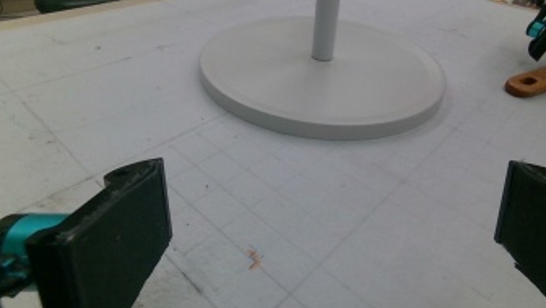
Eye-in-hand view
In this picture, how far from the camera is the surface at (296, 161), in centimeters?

The camera is 21.6 centimeters from the surface at (296, 161).

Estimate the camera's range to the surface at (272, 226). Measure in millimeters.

Approximately 174 millimeters.

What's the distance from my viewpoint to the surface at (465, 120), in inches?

It's 10.3 inches away.

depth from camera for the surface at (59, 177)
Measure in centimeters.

19.8 centimeters or so.

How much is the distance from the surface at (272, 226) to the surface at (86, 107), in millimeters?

I get 168 millimeters.

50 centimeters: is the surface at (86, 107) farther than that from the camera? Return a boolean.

False

